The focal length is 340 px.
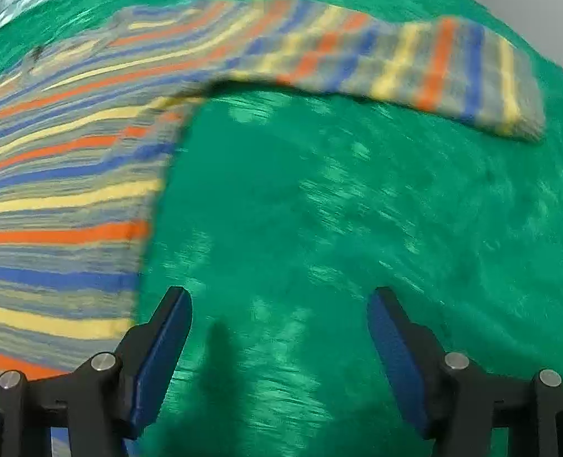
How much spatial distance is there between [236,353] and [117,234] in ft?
0.291

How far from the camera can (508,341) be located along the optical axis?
10.7cm

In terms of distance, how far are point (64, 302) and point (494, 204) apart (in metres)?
0.217

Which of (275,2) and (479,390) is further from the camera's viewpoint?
(275,2)

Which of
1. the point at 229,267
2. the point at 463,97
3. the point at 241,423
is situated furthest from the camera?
the point at 463,97

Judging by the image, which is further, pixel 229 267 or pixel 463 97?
pixel 463 97

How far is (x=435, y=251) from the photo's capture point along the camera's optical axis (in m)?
0.136

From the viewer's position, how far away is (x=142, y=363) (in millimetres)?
74

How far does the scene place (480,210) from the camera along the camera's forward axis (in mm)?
143

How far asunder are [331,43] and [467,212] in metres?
0.154

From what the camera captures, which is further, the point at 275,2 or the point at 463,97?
the point at 275,2

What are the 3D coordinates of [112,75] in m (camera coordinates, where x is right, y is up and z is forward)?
(-0.148, 0.131, 0.252)

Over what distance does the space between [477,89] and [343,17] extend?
0.416 feet

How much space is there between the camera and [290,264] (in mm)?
144

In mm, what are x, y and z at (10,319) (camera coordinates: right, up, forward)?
(-147, -53, 140)

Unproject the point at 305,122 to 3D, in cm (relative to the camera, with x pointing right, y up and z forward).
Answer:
(1.4, 6.0, 18.9)

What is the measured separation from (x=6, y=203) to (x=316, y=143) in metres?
0.218

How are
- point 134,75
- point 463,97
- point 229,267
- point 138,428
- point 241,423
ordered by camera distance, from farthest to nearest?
point 134,75 > point 463,97 > point 229,267 > point 241,423 > point 138,428

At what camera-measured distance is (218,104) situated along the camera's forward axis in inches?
8.22

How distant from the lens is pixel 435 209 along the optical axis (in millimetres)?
148

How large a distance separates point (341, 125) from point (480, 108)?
3.48 inches

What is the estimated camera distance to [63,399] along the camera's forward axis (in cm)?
6.0

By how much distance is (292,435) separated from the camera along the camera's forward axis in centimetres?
10.7
